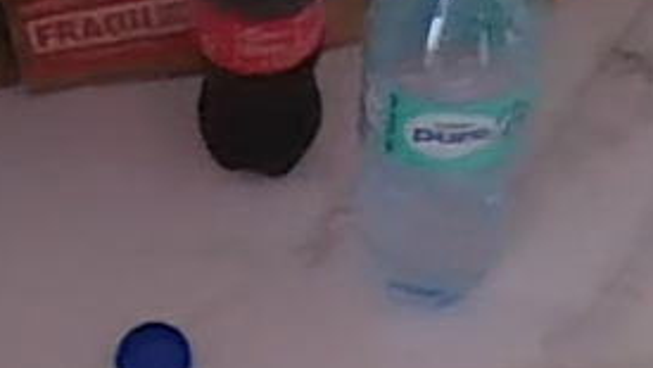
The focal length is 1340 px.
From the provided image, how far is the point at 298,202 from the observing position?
2.082ft

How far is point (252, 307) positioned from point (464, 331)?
0.311ft

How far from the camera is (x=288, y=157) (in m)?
0.63

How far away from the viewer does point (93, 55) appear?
63.5 cm

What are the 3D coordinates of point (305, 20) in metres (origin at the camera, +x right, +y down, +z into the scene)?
(-0.009, -0.065, 0.530)

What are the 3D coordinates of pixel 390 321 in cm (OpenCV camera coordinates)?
(2.8, 6.0, 59.2)

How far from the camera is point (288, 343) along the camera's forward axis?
0.59 metres

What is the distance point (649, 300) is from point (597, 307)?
0.03 meters

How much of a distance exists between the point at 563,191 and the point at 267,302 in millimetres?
147

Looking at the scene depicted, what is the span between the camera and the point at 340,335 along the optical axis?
59.1 cm

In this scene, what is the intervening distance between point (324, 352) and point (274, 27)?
15.0 cm

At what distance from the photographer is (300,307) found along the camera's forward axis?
0.60m

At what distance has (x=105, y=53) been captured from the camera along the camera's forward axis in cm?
63.6

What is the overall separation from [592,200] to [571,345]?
0.07m

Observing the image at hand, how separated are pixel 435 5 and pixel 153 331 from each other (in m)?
0.22

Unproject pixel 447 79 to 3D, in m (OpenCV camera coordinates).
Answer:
(0.041, -0.035, 0.449)

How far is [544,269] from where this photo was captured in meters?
0.60

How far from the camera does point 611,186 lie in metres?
0.63
